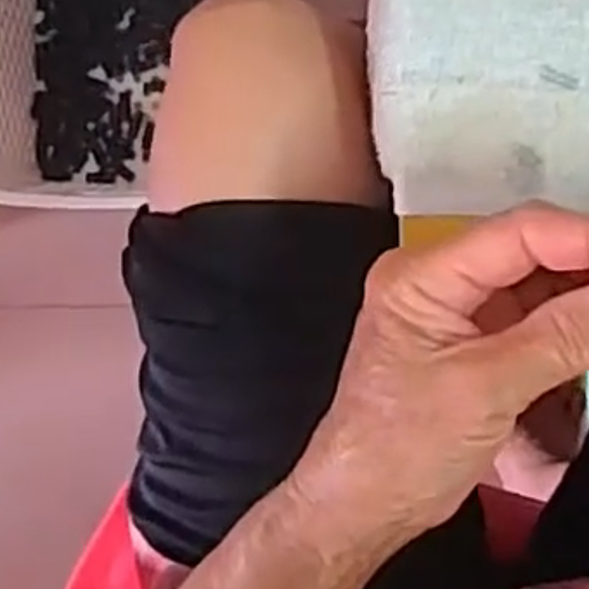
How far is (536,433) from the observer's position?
0.82 meters

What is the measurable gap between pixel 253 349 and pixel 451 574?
21.3 centimetres

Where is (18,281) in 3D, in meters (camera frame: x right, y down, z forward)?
(-0.237, -0.012, 0.923)

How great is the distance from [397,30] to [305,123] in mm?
64

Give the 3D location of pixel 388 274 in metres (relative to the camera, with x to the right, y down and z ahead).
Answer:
(0.030, -0.006, 0.332)

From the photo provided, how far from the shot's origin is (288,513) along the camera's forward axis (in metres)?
0.34

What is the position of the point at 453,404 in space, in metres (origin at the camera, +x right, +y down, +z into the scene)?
(0.048, 0.033, 0.314)

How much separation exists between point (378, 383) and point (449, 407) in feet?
0.08

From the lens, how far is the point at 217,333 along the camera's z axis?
1.509 ft

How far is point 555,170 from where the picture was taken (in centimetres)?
39.1

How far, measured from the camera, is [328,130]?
44.6 cm

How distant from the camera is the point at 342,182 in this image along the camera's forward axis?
0.44 meters

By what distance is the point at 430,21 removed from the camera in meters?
0.39

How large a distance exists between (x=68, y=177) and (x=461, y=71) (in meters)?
0.58

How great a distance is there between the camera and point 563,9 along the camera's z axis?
1.271ft

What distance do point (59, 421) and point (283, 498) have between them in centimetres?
65.7

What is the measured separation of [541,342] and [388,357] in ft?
0.15

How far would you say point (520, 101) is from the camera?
390mm
